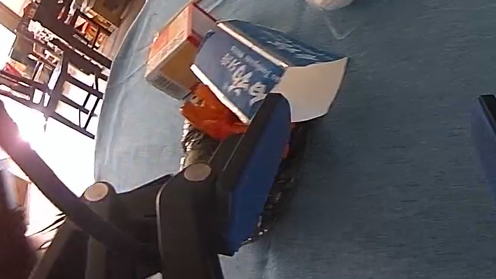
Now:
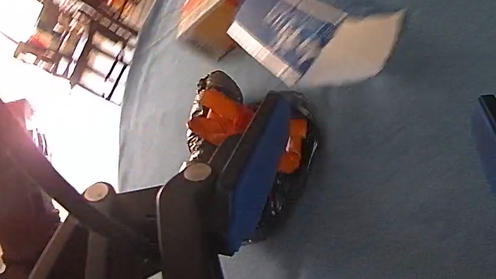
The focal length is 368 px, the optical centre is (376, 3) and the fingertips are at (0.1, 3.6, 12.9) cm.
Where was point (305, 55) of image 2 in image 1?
[256, 99]
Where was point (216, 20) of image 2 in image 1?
[179, 62]
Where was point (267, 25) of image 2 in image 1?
[224, 66]
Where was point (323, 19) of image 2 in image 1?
[275, 62]
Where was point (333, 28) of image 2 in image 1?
[282, 71]
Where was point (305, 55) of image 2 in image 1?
[256, 96]
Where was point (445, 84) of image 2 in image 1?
[393, 120]
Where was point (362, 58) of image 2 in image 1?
[311, 99]
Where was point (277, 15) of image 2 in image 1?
[233, 57]
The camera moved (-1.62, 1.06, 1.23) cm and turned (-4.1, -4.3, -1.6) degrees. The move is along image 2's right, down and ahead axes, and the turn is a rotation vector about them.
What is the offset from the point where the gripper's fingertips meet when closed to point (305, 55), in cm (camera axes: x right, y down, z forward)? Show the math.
In image 1: (256, 99)
Lens distortion: too large to triangulate
Depth ~ 18.9 cm
Right of the camera = (x - centre x) * depth / focal length = (305 - 376) * 18.9 / 368 = -3.6 cm
Down from the camera = (y - centre y) * depth / focal length = (55 - 3) * 18.9 / 368 = 2.7 cm
Offset = (right, down, depth) - fingertips = (-3.6, 2.7, 18.9) - (0.1, 3.6, 12.9) = (-3.7, -0.9, 6.0) cm
Between the fingers? no
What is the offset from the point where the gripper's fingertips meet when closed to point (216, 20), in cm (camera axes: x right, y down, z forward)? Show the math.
In image 1: (179, 62)
Lens distortion: too large to triangulate
Depth ~ 31.0 cm
Right of the camera ~ -14.4 cm
Down from the camera ~ 1.5 cm
Offset = (right, down, depth) - fingertips = (-14.4, 1.5, 31.0) - (0.1, 3.6, 12.9) = (-14.5, -2.1, 18.1) cm
Between the fingers? no
